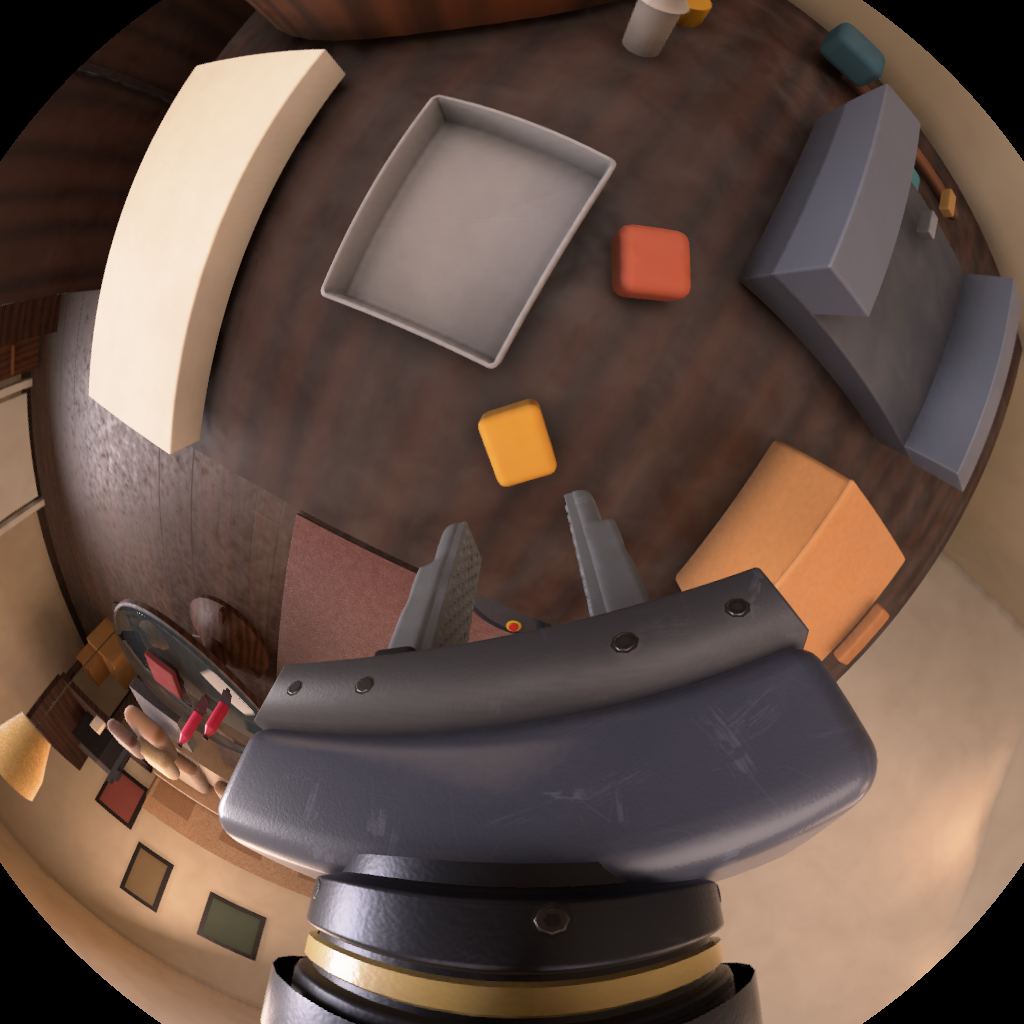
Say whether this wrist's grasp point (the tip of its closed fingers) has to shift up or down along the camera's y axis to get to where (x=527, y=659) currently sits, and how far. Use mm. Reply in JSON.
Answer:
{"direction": "down", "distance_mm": 19}

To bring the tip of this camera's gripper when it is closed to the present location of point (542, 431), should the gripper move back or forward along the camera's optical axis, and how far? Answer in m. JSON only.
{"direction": "forward", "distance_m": 0.067}

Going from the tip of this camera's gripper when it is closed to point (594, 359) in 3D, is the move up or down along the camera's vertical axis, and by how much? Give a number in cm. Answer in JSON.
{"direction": "up", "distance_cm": 10.7}

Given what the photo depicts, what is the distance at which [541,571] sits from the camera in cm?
30.3

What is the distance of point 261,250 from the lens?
0.19 metres

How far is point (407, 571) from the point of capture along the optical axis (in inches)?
53.69

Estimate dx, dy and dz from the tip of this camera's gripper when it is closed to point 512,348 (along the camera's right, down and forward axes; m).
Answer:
(-0.003, -0.113, 0.072)

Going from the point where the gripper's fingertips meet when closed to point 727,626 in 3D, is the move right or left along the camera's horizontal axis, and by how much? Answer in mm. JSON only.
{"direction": "right", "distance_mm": 31}

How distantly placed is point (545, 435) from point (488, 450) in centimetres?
3.7

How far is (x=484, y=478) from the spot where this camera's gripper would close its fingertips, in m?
0.12

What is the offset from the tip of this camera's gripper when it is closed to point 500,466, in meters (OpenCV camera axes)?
(-0.011, -0.035, 0.077)

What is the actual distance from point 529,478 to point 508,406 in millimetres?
48

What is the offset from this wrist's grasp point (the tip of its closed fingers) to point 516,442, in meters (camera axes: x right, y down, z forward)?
(-0.001, -0.049, 0.070)

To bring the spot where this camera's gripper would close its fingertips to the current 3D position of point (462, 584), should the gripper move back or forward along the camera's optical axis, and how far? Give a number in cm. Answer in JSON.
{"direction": "back", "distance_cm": 2.9}

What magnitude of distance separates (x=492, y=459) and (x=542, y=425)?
0.04 meters

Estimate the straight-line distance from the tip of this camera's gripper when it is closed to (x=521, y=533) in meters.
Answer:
0.13

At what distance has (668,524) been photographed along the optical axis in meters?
0.28

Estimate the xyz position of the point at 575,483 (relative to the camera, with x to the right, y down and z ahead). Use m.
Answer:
(0.046, -0.021, 0.268)

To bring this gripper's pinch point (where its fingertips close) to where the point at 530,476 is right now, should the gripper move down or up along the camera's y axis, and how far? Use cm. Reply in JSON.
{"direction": "up", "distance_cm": 2.9}

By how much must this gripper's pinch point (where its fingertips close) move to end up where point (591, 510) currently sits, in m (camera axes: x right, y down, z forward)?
(0.024, -0.007, -0.027)
